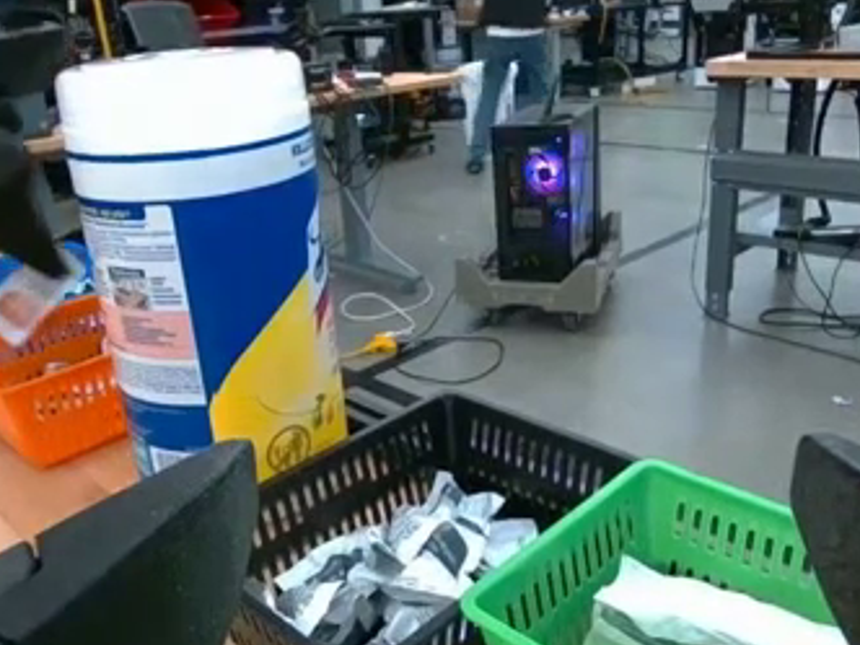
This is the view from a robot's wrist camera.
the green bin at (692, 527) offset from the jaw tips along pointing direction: 6.9 inches
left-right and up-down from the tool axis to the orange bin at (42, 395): 8.7 inches to the left / 5.2 inches down
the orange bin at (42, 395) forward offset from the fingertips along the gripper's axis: 11.9 inches
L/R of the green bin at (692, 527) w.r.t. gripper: Right
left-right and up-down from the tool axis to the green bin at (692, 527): 3.3 inches to the right / 5.0 inches down
